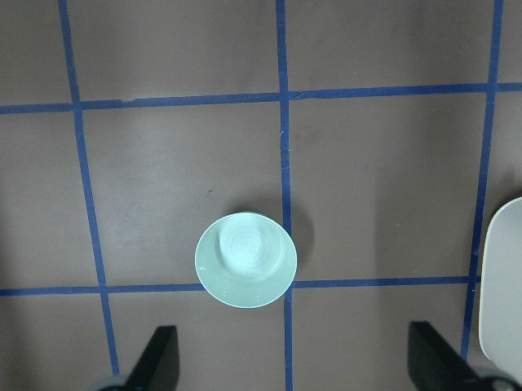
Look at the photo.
Depth-wise, along the approach, the mint green bowl at (x=245, y=252) lies in front of the fingers by 31.8 centimeters.
The TCP must translate sideways to align with the mint green bowl at (x=245, y=252), by 3.4 centimeters to the left.
